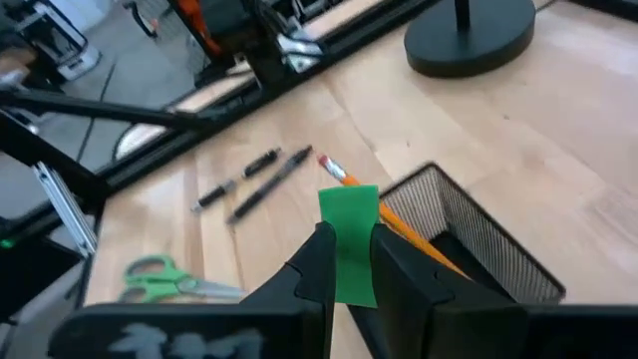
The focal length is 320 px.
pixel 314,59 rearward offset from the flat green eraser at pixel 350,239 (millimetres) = 402
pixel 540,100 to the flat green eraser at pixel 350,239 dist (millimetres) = 324
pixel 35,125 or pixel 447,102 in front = pixel 447,102
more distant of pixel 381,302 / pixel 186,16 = pixel 186,16
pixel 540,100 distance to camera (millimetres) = 326
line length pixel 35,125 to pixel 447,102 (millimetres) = 4813
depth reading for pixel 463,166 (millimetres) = 317
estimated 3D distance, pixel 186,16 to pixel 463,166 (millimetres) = 2354
